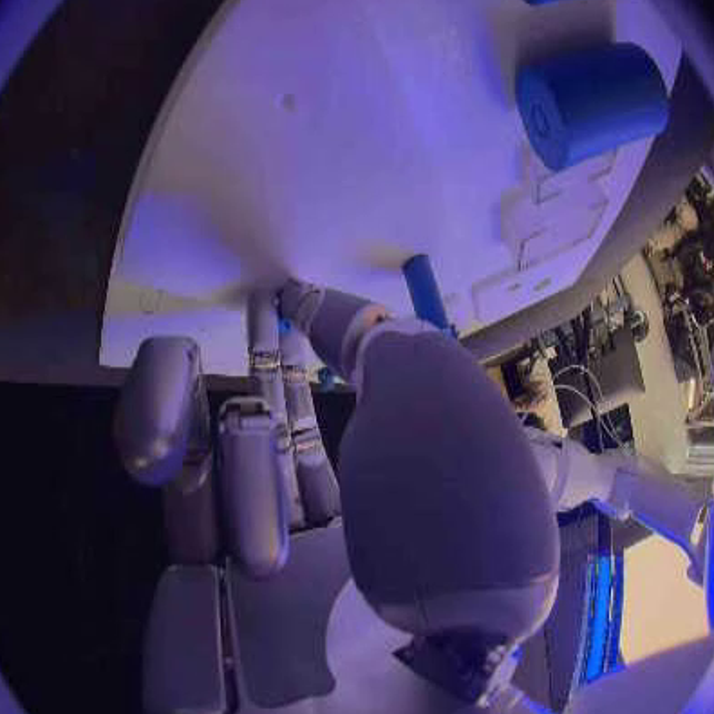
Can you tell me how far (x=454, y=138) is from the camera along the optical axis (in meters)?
0.08

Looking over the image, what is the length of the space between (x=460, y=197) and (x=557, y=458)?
14.96 inches

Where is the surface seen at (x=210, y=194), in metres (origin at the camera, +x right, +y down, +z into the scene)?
(-0.052, -0.048, 0.072)

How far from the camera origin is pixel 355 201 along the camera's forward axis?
0.322 ft

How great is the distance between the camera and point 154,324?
0.11m

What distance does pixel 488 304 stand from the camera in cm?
24.9

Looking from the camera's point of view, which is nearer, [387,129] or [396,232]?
[387,129]

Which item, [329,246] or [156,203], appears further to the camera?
[329,246]

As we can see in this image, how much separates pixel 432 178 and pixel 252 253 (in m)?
0.09

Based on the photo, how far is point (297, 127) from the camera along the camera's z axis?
0.213 ft

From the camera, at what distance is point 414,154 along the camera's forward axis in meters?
0.09

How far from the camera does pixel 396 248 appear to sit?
133 mm

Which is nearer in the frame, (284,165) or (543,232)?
(284,165)

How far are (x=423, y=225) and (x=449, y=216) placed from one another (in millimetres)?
15

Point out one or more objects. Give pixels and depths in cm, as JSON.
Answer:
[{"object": "lone peg", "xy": [427, 290], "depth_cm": 12.4}]

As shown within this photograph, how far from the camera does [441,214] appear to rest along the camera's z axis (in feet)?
0.39

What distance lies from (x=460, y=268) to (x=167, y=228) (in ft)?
0.58

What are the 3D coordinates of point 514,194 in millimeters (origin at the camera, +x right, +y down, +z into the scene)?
(89, -76, 113)
